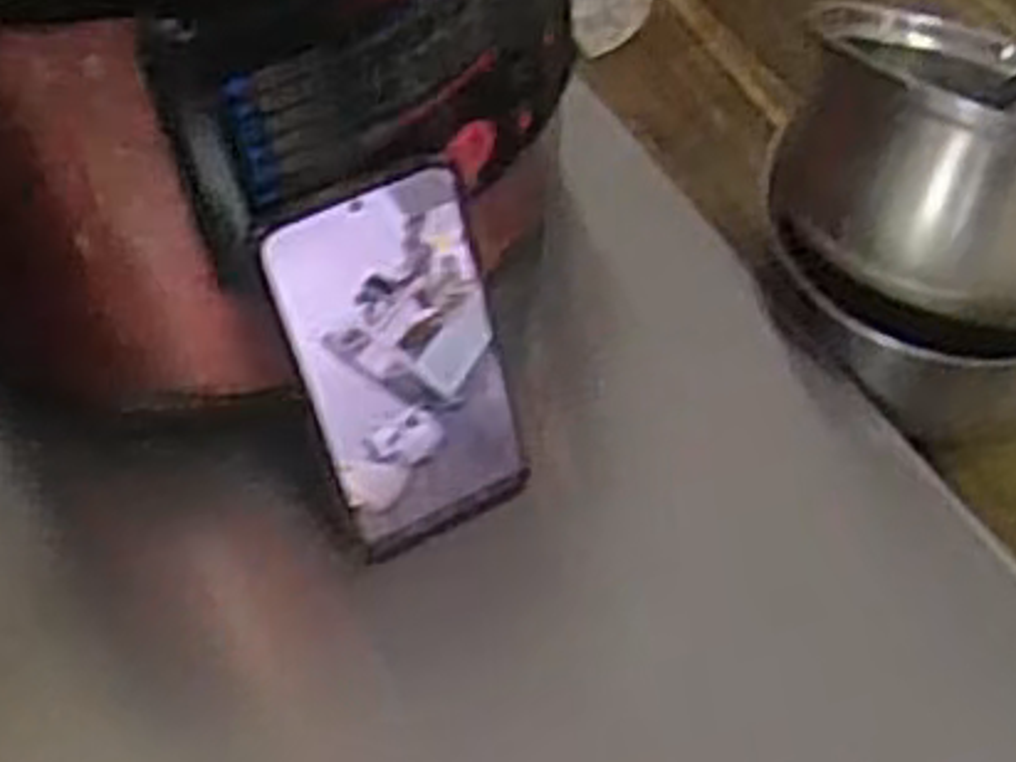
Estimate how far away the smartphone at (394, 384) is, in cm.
59.0
